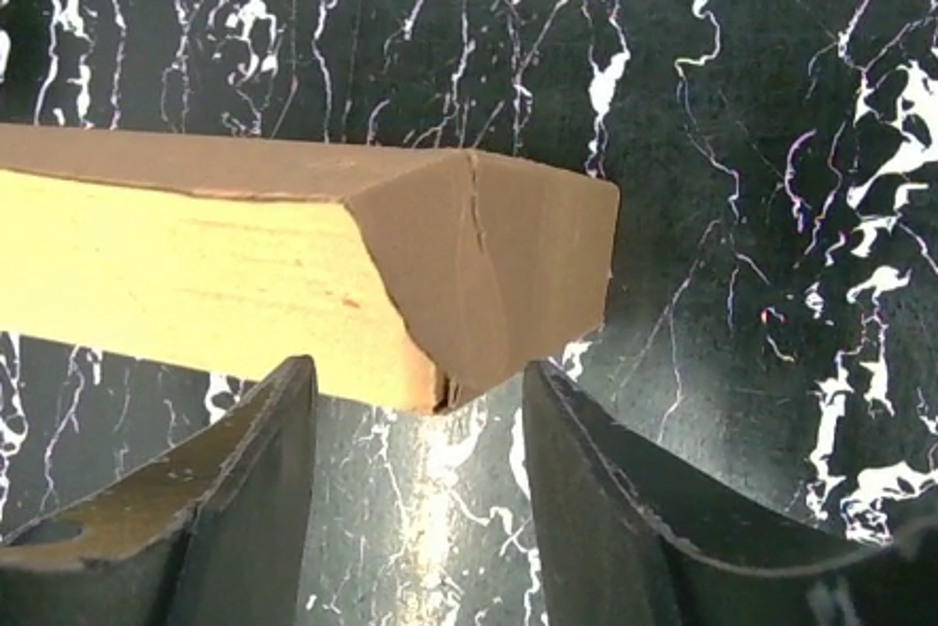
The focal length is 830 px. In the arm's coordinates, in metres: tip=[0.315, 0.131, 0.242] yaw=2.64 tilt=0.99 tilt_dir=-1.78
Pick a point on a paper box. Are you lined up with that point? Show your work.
Paper box: at (429, 270)
Where the gripper would land if lowered straight down: (634, 334)
Offset right in the image ≈ -0.007 m
Offset up in the image ≈ 0.020 m
Image right, in the arm's axes = (cos(yaw), sin(yaw)) = (cos(2.64), sin(2.64)) = (-0.877, 0.481)
Image up, in the arm's axes = (-sin(yaw), cos(yaw)) = (-0.481, -0.877)
Move = offset right × image right + offset up × image up = -0.007 × (-0.877, 0.481) + 0.020 × (-0.481, -0.877) = (-0.003, -0.021) m
New position = tip + move = (0.315, 0.131) + (-0.003, -0.021) = (0.312, 0.110) m
Distance to move = √((-0.003)² + (-0.021)²) = 0.021 m
Lined up (within 0.02 m)? 0.021 ≥ 0.02, so no
